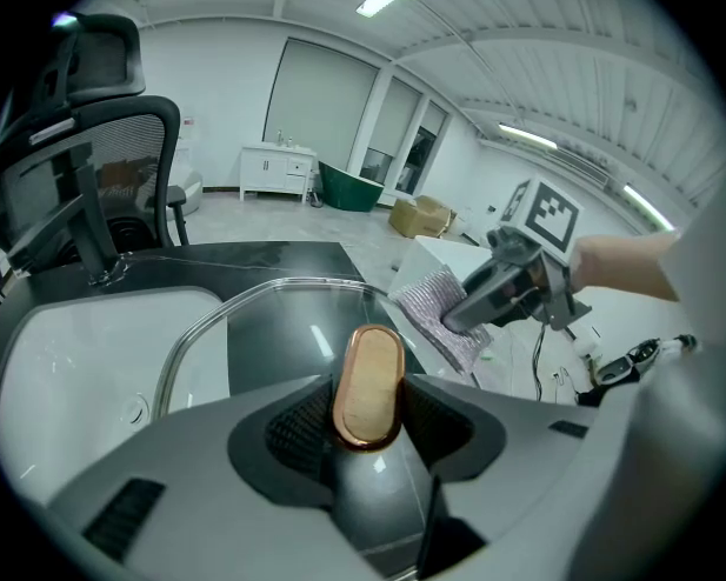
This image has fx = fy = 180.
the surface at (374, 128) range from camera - 256 cm.
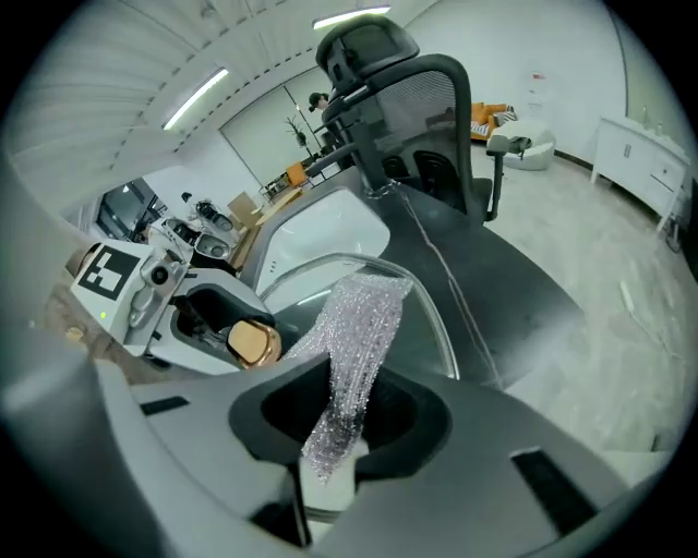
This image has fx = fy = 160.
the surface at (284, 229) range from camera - 55 cm.
